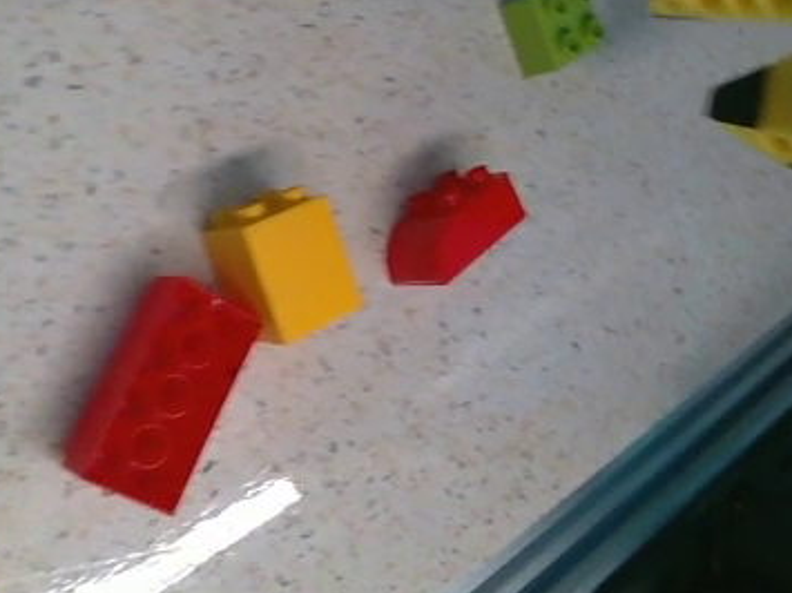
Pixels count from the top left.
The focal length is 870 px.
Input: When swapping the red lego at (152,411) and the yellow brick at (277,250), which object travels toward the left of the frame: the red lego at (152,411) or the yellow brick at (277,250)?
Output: the yellow brick
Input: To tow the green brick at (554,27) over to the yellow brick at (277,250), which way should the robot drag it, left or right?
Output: left
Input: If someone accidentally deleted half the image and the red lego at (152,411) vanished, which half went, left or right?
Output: left
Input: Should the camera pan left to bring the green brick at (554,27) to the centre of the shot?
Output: no
